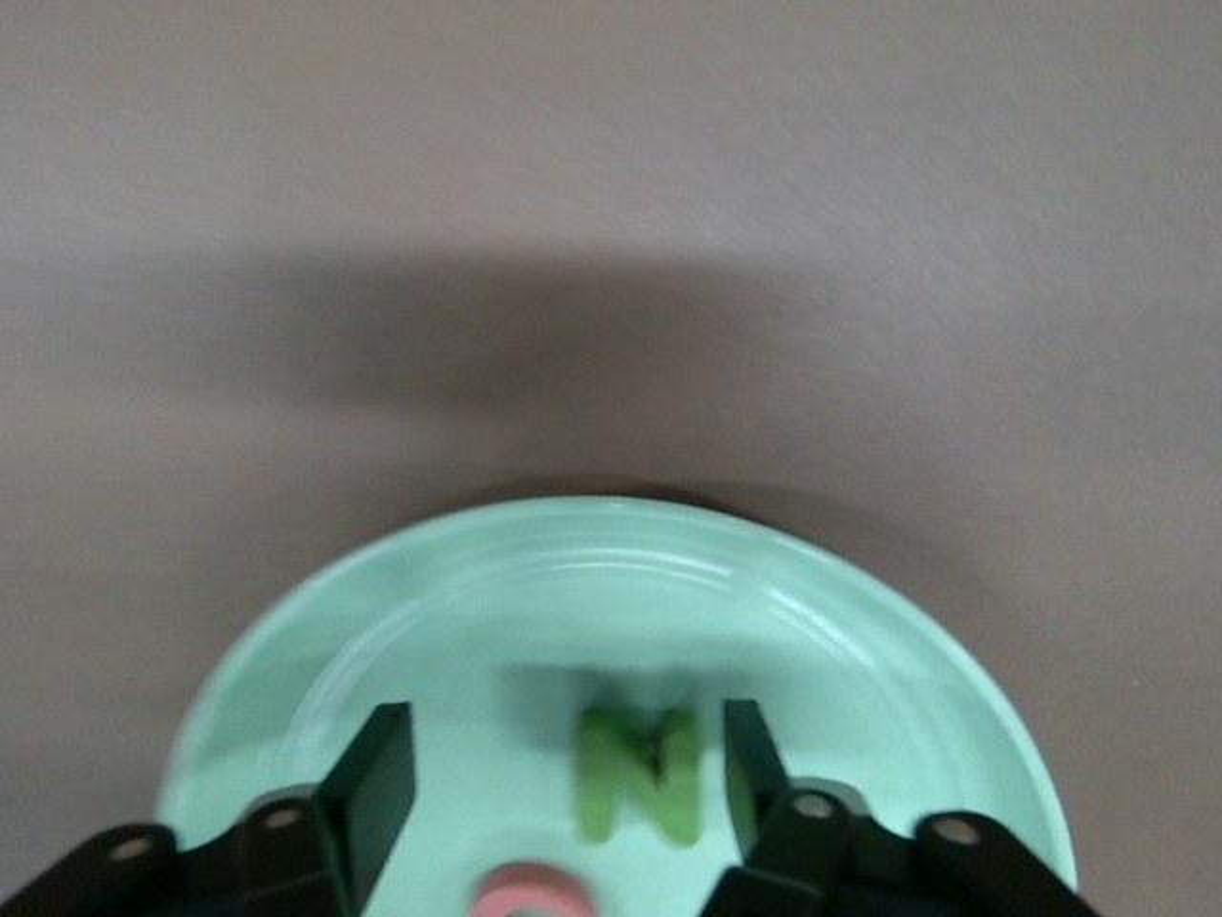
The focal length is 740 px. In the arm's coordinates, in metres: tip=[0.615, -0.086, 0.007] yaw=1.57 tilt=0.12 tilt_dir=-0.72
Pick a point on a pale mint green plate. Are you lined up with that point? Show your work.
Pale mint green plate: pixel (506, 616)
Spot straight below the gripper: (571, 712)
Offset right in the image: about -0.014 m
Offset up in the image: about 0.024 m
Image right, in the arm's axes = (cos(yaw), sin(yaw)) = (cos(1.57), sin(1.57)) = (0.001, 1.000)
Image up, in the arm's axes = (-sin(yaw), cos(yaw)) = (-1.000, 0.001)
Move = offset right * image right + offset up * image up = -0.014 * (0.001, 1.000) + 0.024 * (-1.000, 0.001) = (-0.024, -0.014) m
New position = tip + move = (0.615, -0.086) + (-0.024, -0.014) = (0.591, -0.100) m
Length of the move = sqrt((-0.024)^2 + (-0.014)^2) = 0.028 m
Lined up (within 0.02 m)? 0.028 >= 0.02, so no
